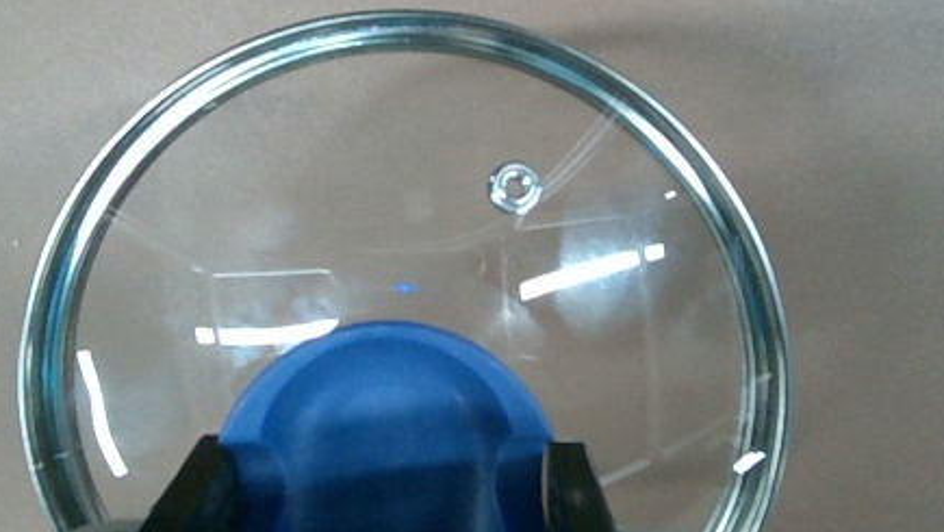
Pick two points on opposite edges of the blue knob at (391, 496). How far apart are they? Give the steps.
True span: about 5.1 cm
Edges: (239, 496), (541, 496)
Apparent span = 541 - 239 = 302 px
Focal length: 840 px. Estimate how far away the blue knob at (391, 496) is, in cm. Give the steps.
Depth = focal length * true span / apparent span = 840 * 5.1 / 302 = 14.2 cm
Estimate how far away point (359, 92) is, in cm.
31.7
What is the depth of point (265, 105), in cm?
31.9
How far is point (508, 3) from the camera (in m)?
0.309
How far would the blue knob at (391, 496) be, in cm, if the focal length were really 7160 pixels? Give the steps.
Depth = focal length * true span / apparent span = 7160 * 5.1 / 302 = 120.9 cm
